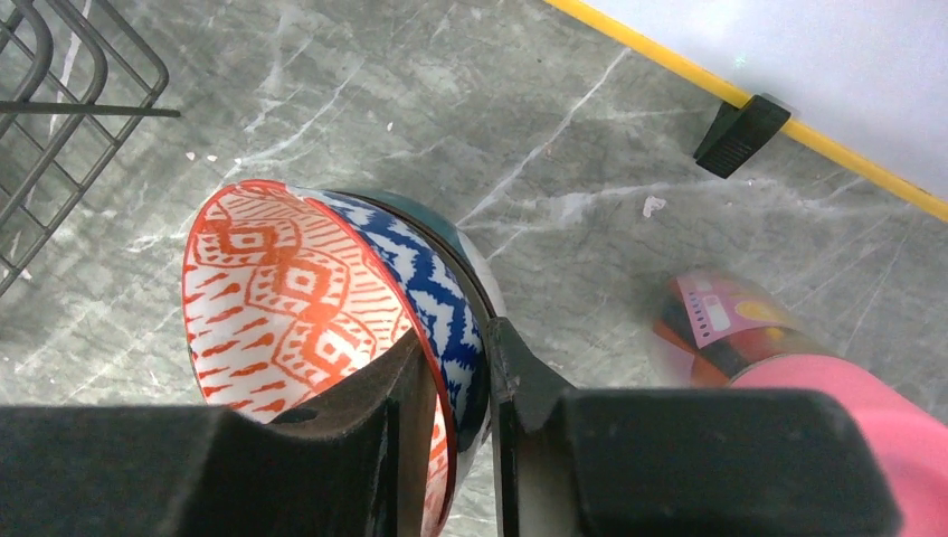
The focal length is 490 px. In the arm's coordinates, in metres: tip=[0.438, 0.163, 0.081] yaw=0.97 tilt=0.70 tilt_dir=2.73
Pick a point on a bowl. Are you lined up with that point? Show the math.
Bowl: pixel (297, 307)
Where the gripper would land if lowered straight down: (464, 327)
Gap right in the picture: about -0.063 m
Gap up in the picture: about -0.001 m
Picture right, in the arm's axes = (cos(yaw), sin(yaw)) = (cos(0.97), sin(0.97)) = (0.565, 0.825)
Picture up, in the arm's axes = (-sin(yaw), cos(yaw)) = (-0.825, 0.565)
Move = gap right * picture right + gap up * picture up = -0.063 * (0.565, 0.825) + (-0.001) * (-0.825, 0.565) = (-0.035, -0.053) m
Goal = tip + move = (0.438, 0.163) + (-0.035, -0.053) = (0.403, 0.110) m
Length of the move = sqrt((-0.035)^2 + (-0.053)^2) = 0.064 m
Lined up (within 0.02 m)? 0.064 >= 0.02, so no
